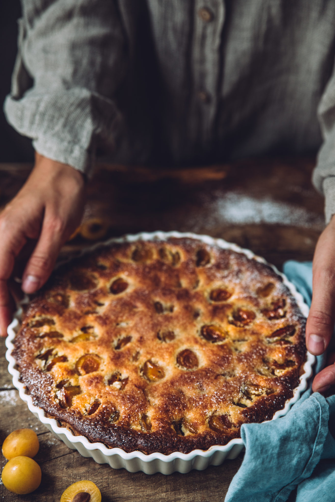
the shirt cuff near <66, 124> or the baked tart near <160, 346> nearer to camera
baked tart
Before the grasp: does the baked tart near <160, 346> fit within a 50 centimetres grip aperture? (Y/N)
Y
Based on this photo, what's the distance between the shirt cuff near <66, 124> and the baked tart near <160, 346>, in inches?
10.4
